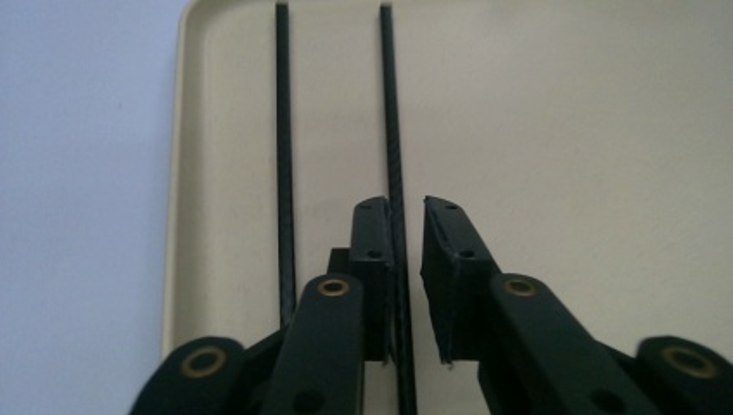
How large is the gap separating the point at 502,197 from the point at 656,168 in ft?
0.23

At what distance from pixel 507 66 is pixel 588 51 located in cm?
4.7

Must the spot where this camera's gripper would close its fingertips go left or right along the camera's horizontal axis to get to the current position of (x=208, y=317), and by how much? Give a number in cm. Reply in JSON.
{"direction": "left", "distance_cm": 5.7}

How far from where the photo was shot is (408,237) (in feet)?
0.39

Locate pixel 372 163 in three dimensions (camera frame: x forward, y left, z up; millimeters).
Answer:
(142, -3, 16)

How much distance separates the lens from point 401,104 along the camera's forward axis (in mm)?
159

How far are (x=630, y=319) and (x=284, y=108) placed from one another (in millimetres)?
139

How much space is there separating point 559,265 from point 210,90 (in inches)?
5.92

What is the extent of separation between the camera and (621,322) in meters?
0.11

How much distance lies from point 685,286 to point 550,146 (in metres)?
0.07

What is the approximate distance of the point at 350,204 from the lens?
13.3cm

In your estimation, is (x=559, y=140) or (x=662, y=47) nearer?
(x=559, y=140)

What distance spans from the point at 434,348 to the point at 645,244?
94 millimetres

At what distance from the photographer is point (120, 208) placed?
0.430 ft

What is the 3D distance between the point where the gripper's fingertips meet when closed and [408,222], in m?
0.009

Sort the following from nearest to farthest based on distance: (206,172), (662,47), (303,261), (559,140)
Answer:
(303,261) → (206,172) → (559,140) → (662,47)

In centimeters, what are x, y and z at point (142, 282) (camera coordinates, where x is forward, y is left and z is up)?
(12.0, 7.2, -2.5)

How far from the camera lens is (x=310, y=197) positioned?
13.3 cm

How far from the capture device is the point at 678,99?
0.17 meters

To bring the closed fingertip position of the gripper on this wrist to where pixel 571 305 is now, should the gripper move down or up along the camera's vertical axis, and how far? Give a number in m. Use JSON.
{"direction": "down", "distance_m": 0.022}

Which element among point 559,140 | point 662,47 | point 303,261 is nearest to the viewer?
point 303,261

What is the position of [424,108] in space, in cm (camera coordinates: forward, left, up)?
(15.8, -2.5, 4.2)

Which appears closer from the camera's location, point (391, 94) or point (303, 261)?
point (303, 261)

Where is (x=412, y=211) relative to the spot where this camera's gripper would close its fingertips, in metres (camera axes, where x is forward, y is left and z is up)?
(0.010, -0.005, 0.005)

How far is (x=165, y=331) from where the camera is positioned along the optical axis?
4.22 inches

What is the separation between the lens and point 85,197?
132mm

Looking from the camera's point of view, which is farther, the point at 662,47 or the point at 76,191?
the point at 662,47
